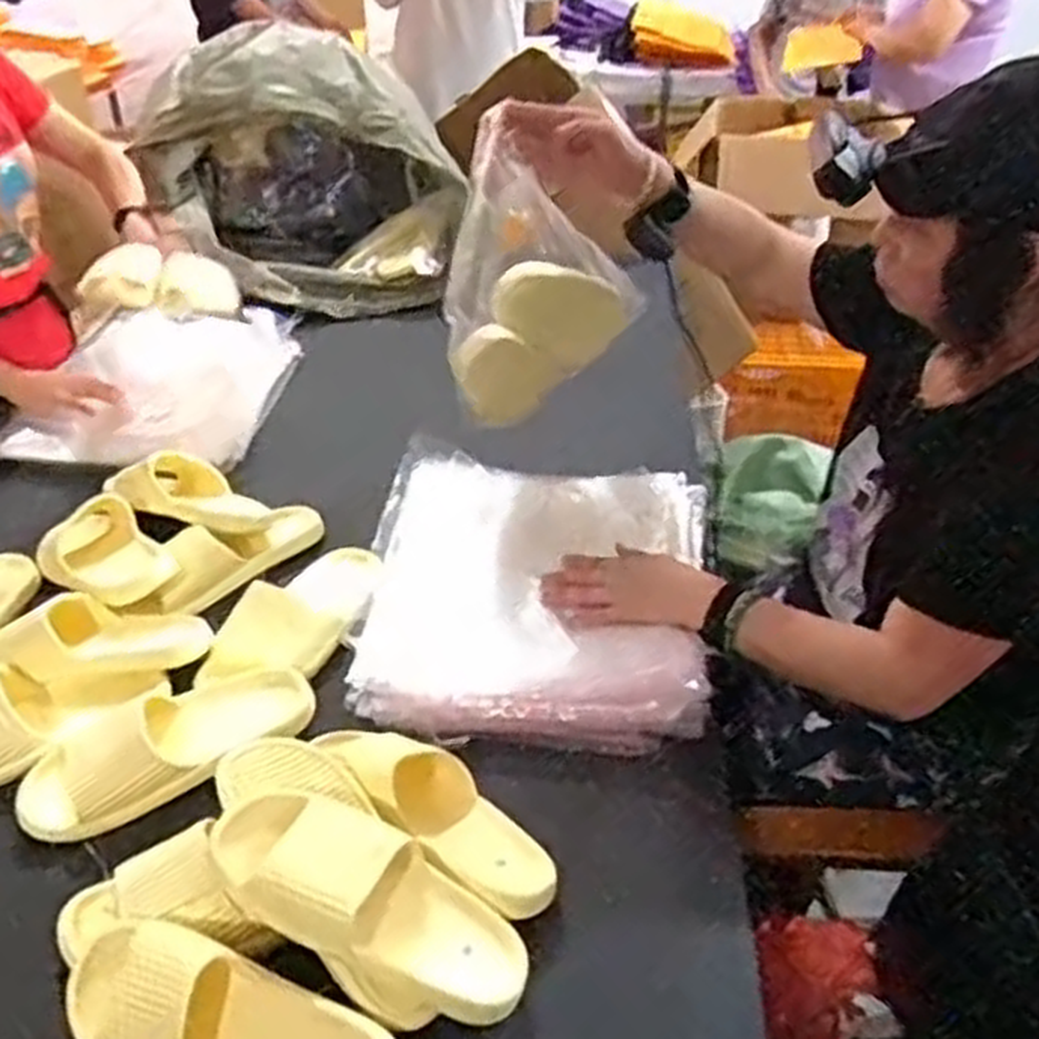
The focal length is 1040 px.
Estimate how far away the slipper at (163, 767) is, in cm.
93.5
